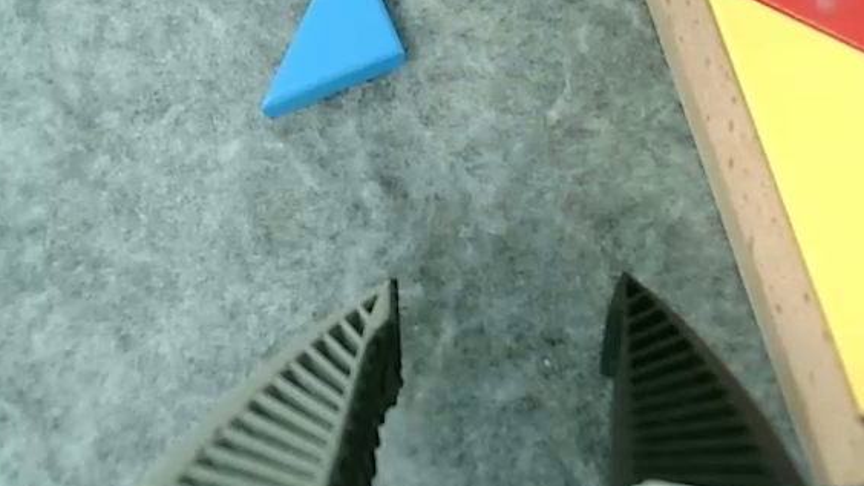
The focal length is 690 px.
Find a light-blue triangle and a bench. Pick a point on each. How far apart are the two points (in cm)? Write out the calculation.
Light-blue triangle: at (339, 39), depth: about 15.2 cm
Bench: at (138, 232), depth: about 15.2 cm
Gap in the image plane: about 6.1 cm
Depth gap = 15.2 - 15.2 = 0.0 cm
Distance = sqrt(gap in the image plane^2 + depth gap^2) = sqrt(6.1^2 + 0.0^2) = 6.1 cm
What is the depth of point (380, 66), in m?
0.151
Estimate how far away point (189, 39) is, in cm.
16.0
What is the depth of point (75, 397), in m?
0.147
